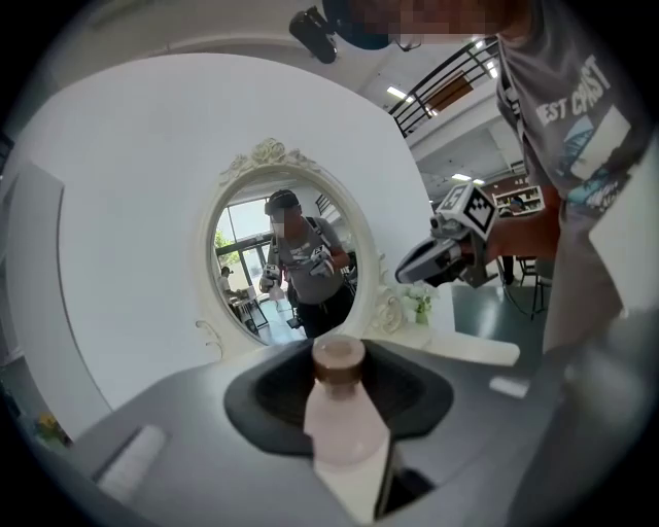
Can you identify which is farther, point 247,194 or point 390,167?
point 390,167

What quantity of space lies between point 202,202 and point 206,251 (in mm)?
134

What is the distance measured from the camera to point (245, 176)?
379 millimetres

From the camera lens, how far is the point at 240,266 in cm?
40.5

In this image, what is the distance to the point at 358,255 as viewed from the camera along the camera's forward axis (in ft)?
1.792

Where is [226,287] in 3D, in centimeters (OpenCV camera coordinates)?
(-28.4, 6.8, 37.1)

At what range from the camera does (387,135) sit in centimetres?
75.4

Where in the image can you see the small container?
(340, 412)

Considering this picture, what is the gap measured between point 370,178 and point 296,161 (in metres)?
0.326

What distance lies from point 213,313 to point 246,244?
21.0 centimetres

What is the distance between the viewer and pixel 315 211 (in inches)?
20.11

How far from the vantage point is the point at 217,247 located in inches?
14.25

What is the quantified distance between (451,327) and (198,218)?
1370mm

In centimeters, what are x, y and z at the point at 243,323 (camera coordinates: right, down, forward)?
(-24.0, 16.8, 37.7)

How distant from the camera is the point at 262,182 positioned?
1.413ft

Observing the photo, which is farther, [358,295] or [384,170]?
[384,170]

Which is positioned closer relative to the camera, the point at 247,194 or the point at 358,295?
the point at 247,194

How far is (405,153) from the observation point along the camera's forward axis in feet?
2.685
